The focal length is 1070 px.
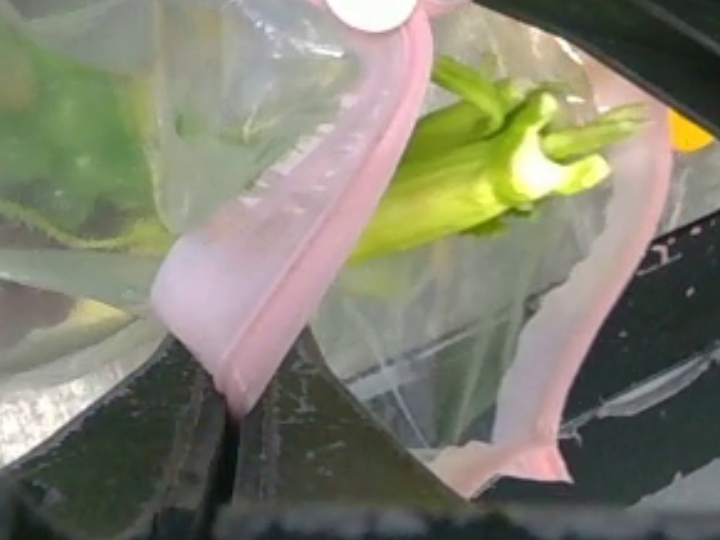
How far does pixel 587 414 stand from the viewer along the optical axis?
51.9 cm

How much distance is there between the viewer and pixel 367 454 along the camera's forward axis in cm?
8.7

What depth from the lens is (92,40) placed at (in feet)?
1.33

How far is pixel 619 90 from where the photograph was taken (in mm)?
256

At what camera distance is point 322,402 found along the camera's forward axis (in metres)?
0.10

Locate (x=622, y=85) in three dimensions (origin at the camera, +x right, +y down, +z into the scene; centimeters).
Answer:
(6.2, -4.4, 25.5)

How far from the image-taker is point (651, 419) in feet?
1.75

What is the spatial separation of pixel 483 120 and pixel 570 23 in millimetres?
30

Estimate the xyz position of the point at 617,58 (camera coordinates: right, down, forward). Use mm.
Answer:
(57, -47, 238)

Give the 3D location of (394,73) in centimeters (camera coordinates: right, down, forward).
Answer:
(0.4, -2.5, 13.6)

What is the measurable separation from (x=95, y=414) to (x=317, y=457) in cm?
2.2

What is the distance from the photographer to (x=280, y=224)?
0.398 ft

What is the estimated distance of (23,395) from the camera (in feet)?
1.41

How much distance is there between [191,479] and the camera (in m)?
0.08
